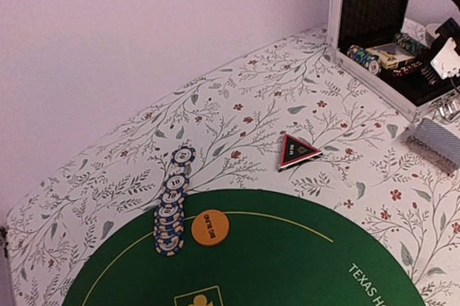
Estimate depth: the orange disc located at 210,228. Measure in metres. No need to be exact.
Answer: 0.35
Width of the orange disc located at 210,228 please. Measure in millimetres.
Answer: 49
